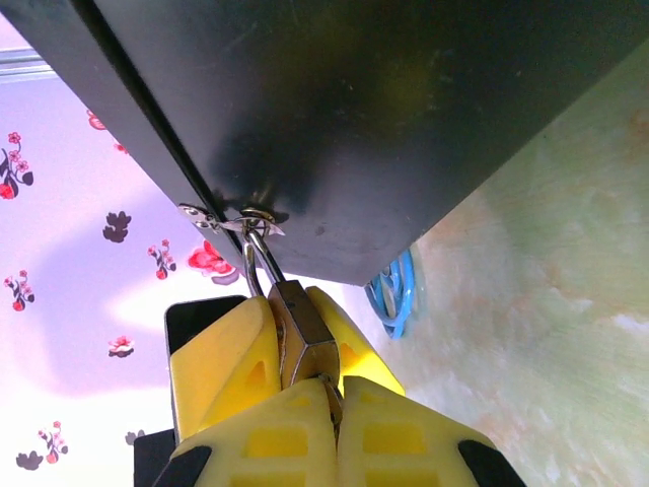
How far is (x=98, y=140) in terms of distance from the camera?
27.61 inches

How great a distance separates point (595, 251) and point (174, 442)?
16.4cm

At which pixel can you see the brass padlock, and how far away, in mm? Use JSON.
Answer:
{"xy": [309, 325], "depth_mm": 91}

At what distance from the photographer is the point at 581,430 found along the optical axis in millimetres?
153

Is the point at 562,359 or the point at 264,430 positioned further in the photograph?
the point at 562,359

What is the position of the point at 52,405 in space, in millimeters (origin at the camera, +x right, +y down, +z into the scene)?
(-475, 278, 674)

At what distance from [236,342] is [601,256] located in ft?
0.395

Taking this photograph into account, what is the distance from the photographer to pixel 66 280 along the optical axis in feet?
2.251

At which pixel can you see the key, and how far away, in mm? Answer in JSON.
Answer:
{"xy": [335, 404], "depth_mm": 78}

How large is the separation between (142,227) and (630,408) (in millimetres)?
722

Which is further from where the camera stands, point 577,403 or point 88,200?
point 88,200

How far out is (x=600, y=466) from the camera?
5.73 inches

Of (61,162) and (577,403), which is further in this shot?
(61,162)

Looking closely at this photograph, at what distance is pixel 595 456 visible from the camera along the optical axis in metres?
0.147

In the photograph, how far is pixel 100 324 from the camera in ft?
2.257

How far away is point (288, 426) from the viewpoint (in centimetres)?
7.2

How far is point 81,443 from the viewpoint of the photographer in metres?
0.675

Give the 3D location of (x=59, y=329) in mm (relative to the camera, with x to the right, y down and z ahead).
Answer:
(-467, 148, 681)
